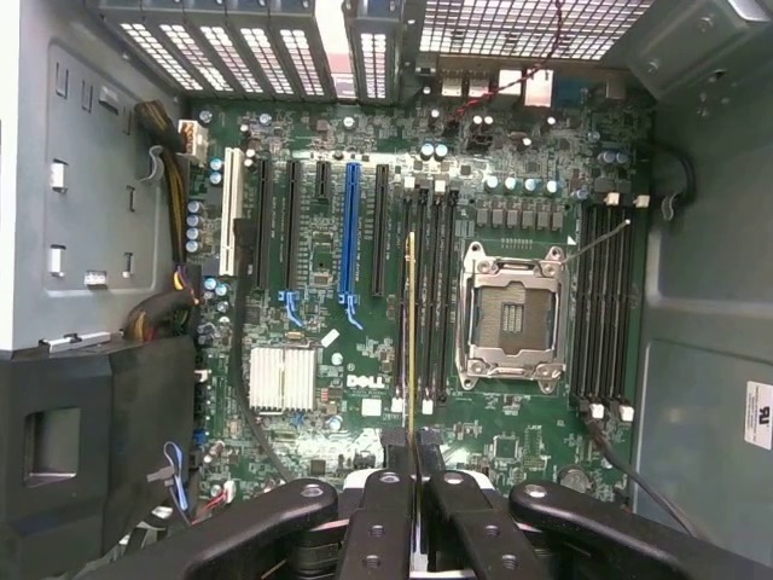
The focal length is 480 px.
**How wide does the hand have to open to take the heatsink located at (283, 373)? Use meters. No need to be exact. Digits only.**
0.04

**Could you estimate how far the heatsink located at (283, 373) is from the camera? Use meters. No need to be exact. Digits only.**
0.33

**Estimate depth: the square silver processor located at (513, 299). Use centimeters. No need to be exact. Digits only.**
33

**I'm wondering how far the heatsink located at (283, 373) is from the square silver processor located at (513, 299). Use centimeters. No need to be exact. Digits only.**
17

